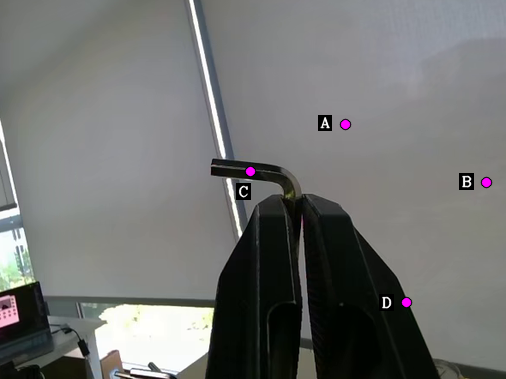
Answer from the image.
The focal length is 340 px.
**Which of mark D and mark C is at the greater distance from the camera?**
Mark C

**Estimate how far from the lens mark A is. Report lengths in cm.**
About 62.9 cm

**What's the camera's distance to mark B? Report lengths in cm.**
About 52.2 cm

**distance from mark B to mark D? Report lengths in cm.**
About 56.4 cm

